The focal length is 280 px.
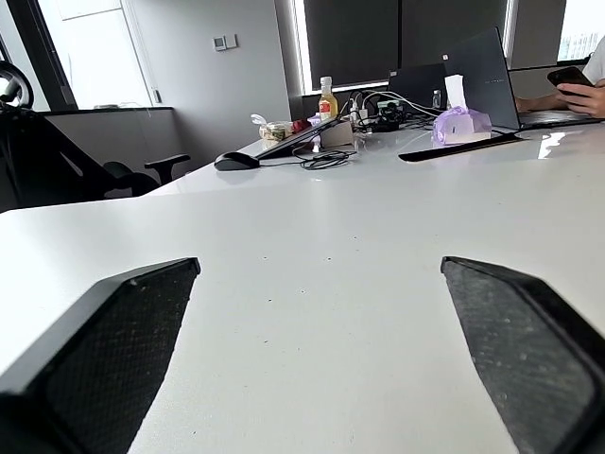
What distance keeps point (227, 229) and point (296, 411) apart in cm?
26.4

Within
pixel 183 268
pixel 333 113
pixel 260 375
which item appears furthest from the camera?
pixel 333 113

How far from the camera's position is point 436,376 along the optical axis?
13.7 centimetres

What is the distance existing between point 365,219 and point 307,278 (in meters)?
0.135

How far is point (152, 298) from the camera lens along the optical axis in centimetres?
7.4

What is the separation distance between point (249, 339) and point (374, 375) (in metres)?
0.077

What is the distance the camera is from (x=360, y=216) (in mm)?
346

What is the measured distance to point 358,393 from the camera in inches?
5.23

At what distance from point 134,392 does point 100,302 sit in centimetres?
2.3

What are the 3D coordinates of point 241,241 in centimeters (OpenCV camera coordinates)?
(-7.7, -0.4, 31.5)

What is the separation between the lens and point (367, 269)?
23.4 cm

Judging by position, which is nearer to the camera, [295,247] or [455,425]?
[455,425]

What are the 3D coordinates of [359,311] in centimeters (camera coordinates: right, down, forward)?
(3.1, 4.3, 18.7)

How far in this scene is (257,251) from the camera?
28.7 cm

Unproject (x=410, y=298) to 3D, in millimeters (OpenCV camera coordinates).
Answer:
(67, 36, 193)

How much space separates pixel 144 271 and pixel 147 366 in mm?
24

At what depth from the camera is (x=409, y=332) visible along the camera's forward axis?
0.542 ft

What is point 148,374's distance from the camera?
7.2cm

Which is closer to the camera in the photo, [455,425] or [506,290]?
[506,290]

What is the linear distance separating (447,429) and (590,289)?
148mm

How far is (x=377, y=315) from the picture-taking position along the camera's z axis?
0.596ft

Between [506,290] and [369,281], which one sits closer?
[506,290]

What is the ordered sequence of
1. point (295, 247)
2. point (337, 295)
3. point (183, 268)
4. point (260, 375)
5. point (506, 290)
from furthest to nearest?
point (295, 247) → point (337, 295) → point (260, 375) → point (183, 268) → point (506, 290)
